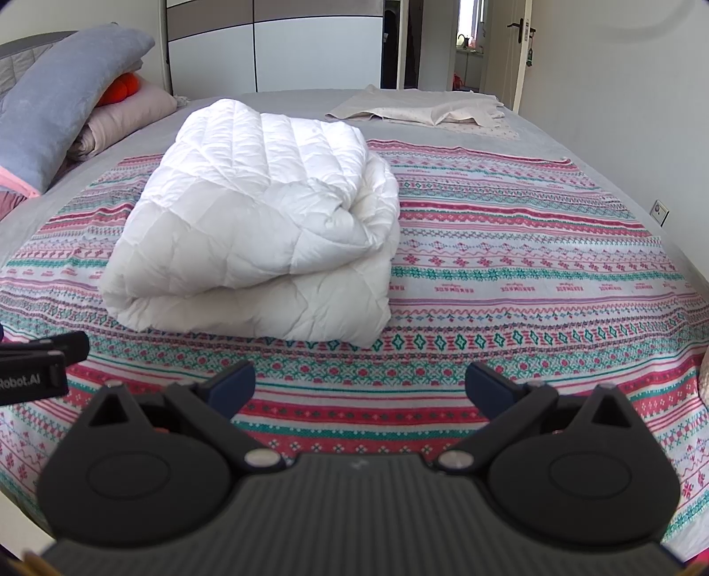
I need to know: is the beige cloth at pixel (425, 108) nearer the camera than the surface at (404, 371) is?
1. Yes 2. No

2

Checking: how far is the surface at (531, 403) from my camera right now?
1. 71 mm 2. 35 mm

1

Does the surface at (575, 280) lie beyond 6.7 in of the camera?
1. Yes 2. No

1

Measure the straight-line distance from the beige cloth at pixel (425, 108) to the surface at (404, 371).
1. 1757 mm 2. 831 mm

2

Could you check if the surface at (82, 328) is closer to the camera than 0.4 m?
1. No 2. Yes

2

